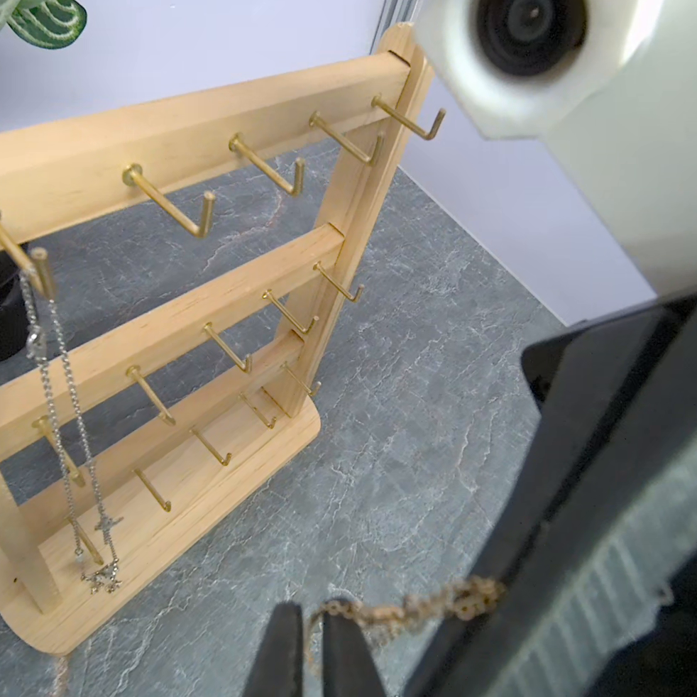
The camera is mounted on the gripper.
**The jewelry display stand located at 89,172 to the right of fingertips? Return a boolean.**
False

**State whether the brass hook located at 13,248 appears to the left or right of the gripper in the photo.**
Left

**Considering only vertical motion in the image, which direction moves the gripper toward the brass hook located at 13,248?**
Up

